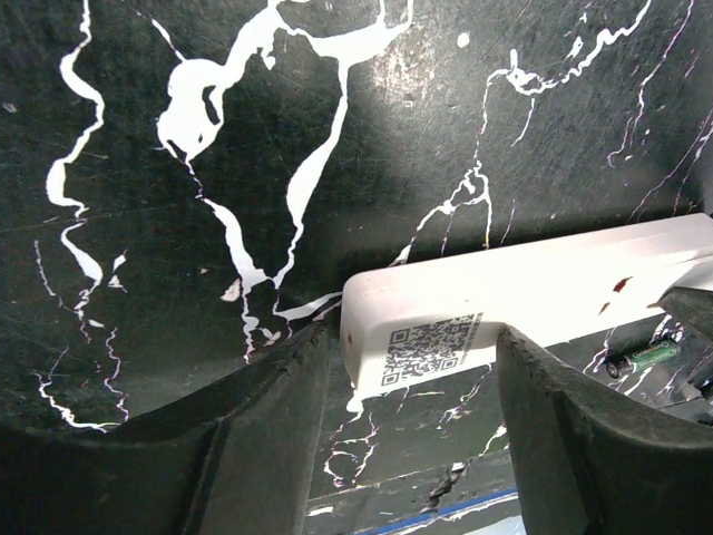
Q1. How far across, left or right, is the green battery from the jaws?
A1. 0.118 meters to the right

Q2. Figure out the distance from the fingertips to the QR code.
A2. around 0.013 meters

Q3. How far does the hand need to go straight ahead to be even with the green battery?
A3. around 0.045 meters

